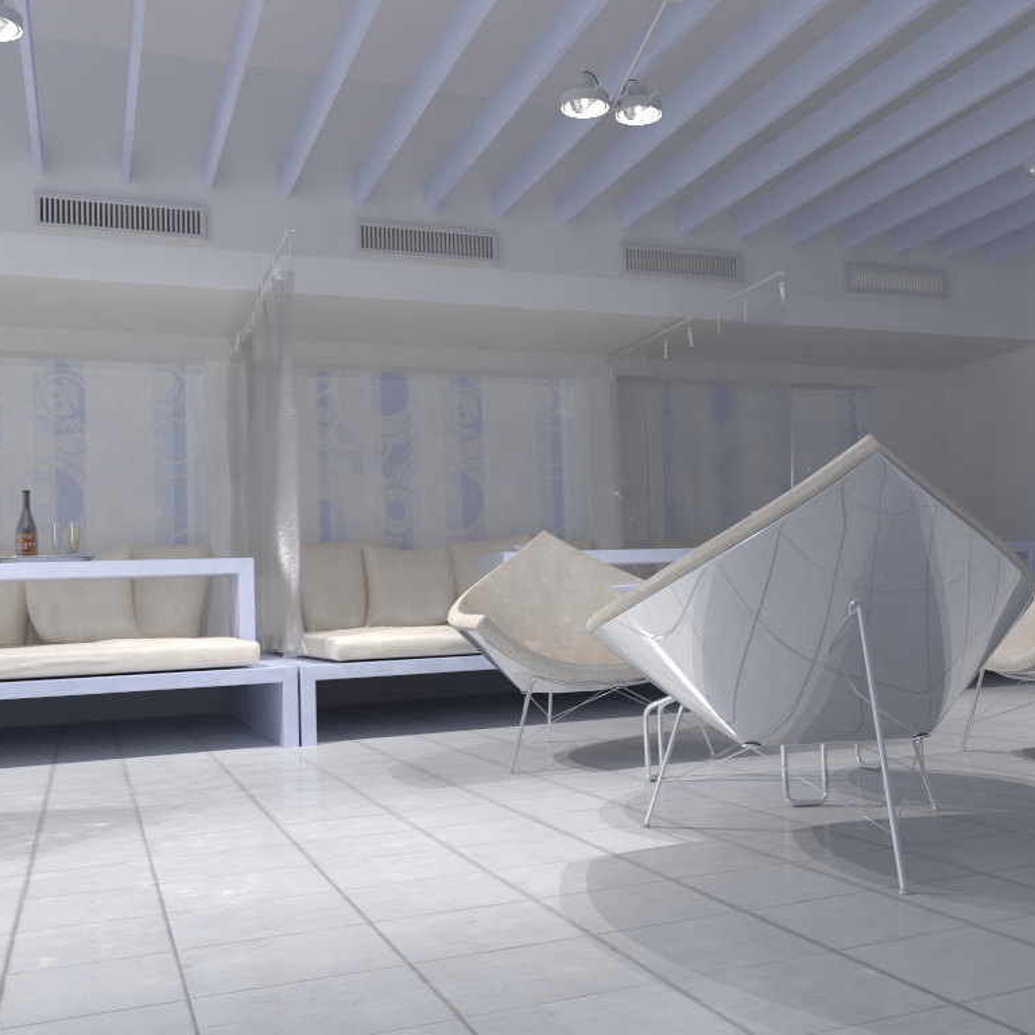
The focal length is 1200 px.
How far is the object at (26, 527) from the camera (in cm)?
509.4
